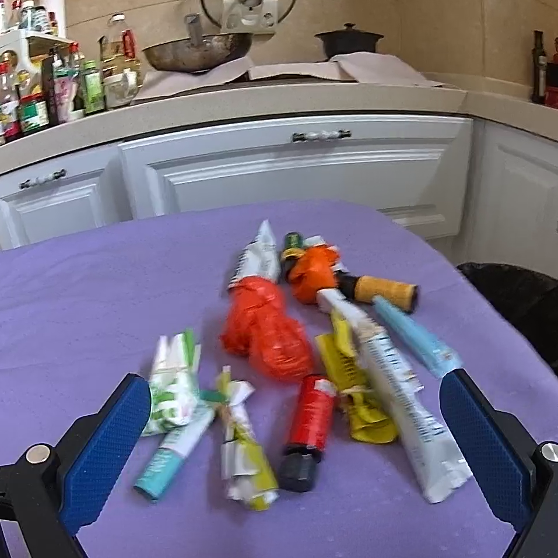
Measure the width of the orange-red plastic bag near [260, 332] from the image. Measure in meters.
Somewhere near 0.050 m.
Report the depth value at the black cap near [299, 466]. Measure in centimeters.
That's 16.4 cm.
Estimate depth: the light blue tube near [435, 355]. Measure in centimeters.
Its depth is about 23.7 cm.
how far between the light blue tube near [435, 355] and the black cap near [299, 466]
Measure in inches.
Somewhere around 5.1 in.
